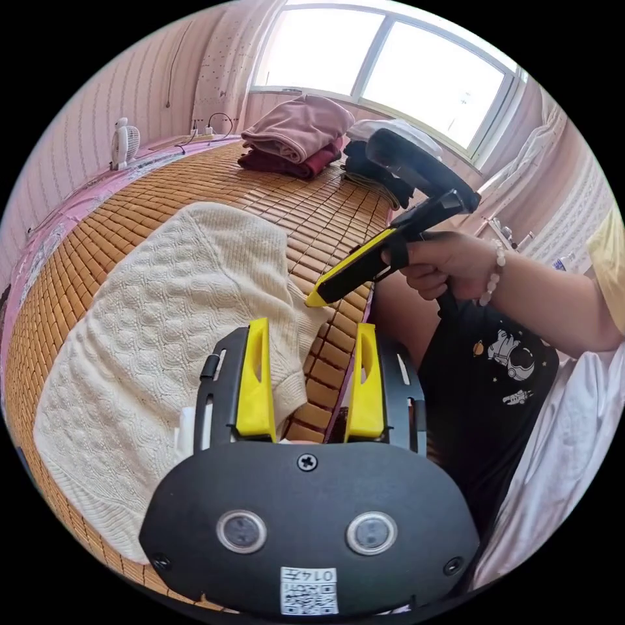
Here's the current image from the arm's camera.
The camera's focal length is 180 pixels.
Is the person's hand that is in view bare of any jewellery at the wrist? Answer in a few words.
No, there's a beaded bracelet.
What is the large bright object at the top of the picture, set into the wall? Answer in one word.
Window
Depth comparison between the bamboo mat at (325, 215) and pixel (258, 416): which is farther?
The bamboo mat at (325, 215) is more distant.
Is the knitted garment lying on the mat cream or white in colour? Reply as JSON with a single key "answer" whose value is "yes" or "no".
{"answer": "yes"}
